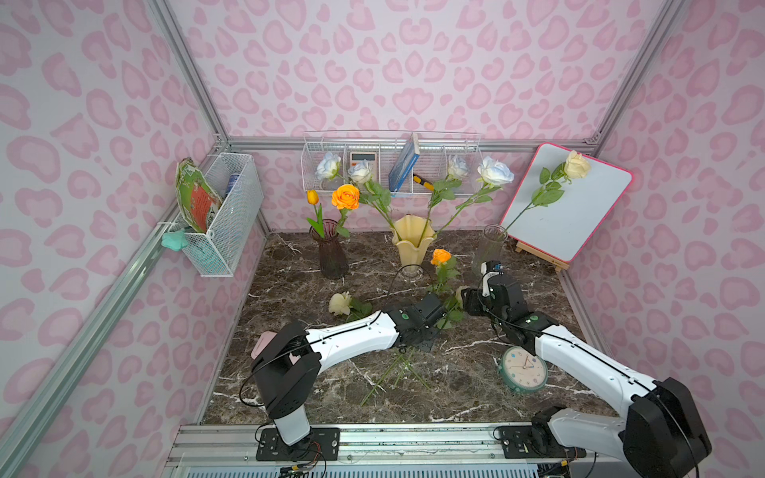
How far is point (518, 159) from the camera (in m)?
1.032
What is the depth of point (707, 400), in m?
0.669
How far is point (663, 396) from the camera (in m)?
0.450
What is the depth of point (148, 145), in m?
0.692
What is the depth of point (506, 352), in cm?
86.4
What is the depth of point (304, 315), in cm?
99.1
